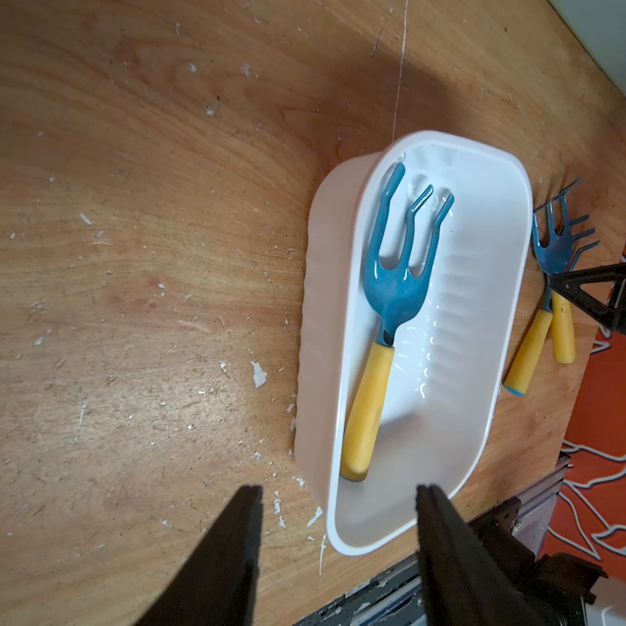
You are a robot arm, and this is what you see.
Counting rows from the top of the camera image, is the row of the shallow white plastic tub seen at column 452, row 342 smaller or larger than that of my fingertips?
The row number is smaller for the shallow white plastic tub seen at column 452, row 342.

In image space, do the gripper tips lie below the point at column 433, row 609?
No.

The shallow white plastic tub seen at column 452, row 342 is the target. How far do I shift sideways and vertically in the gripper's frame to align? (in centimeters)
Go 10.2 cm right and 7.7 cm down.

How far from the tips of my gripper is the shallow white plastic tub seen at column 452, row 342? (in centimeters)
23.2 cm away.

